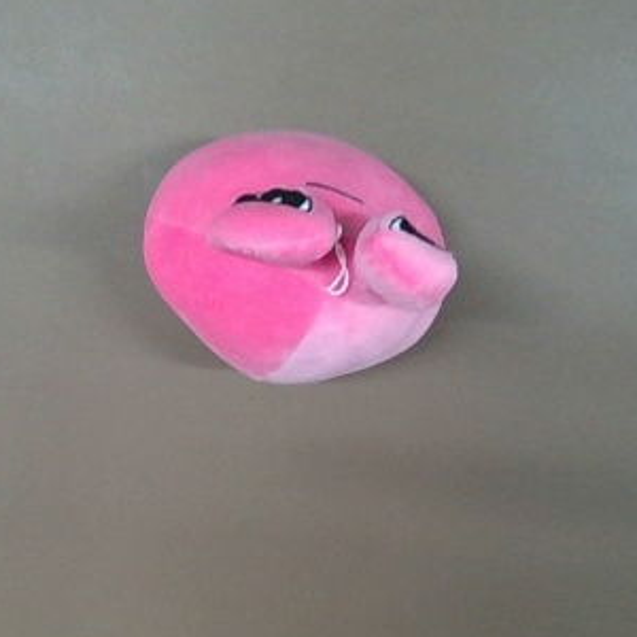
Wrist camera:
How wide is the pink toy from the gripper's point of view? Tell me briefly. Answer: Just about 6.6 inches.
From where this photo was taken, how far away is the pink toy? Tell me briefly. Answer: The depth is 15.2 inches.
